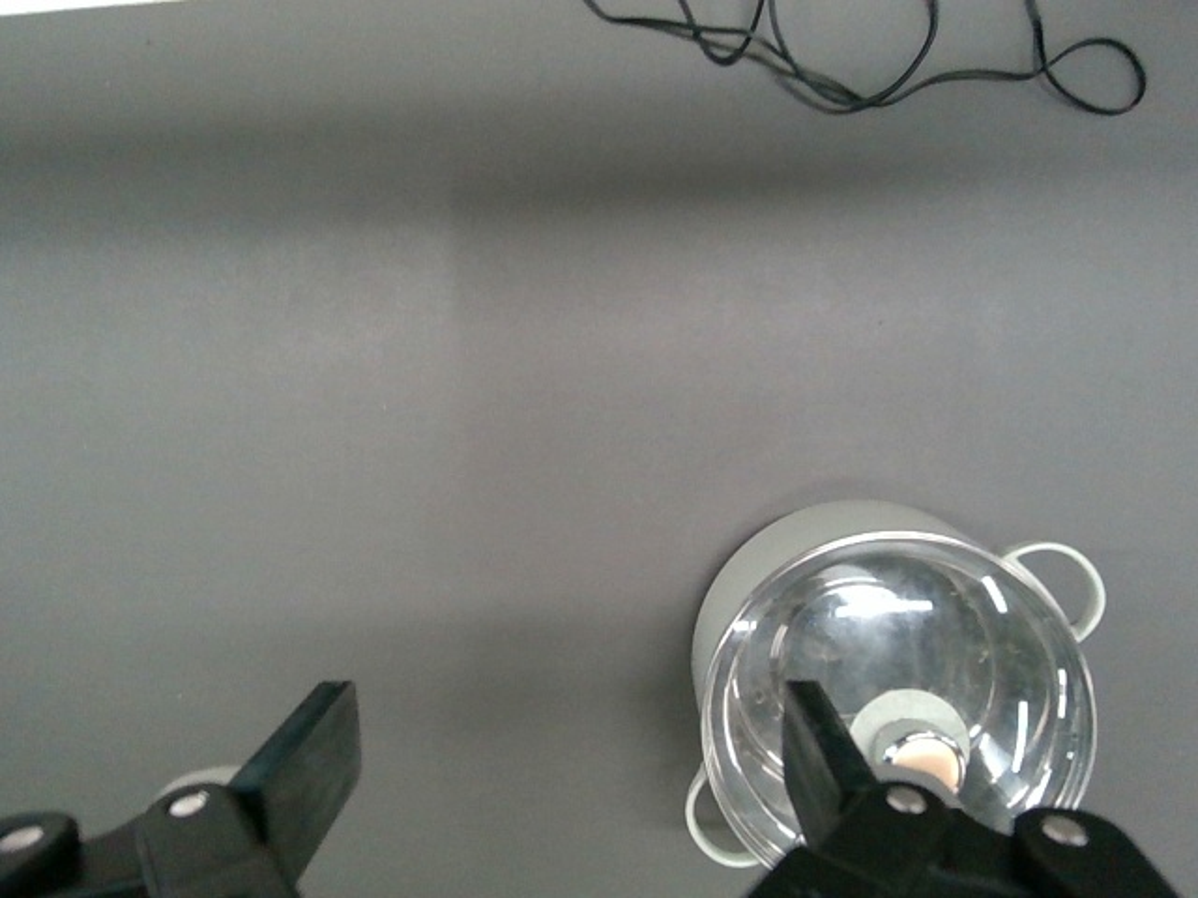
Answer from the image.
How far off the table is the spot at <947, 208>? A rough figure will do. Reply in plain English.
Measured up from the table, the spot at <947, 208> is at 0 cm.
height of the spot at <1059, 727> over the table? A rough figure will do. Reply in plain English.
Relative to the table, the height of the spot at <1059, 727> is 11 cm.
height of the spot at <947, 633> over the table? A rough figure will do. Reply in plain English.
Measured up from the table, the spot at <947, 633> is at 5 cm.
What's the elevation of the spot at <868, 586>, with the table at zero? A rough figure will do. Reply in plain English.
The spot at <868, 586> is 4 cm above the table.
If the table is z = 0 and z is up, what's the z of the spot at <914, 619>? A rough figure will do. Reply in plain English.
Measured up from the table, the spot at <914, 619> is at 5 cm.
